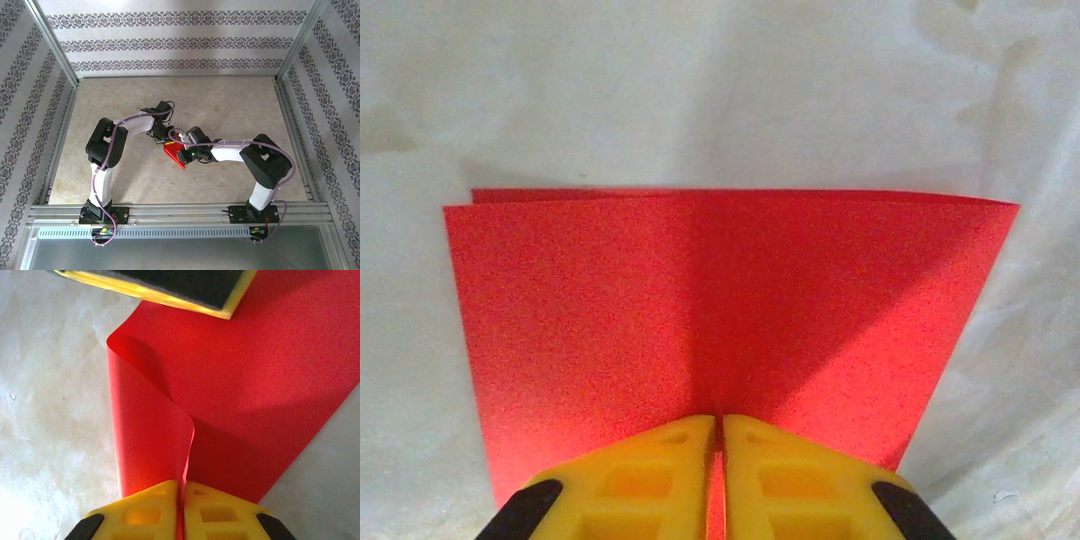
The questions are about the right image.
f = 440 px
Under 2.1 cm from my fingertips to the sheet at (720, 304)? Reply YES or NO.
NO
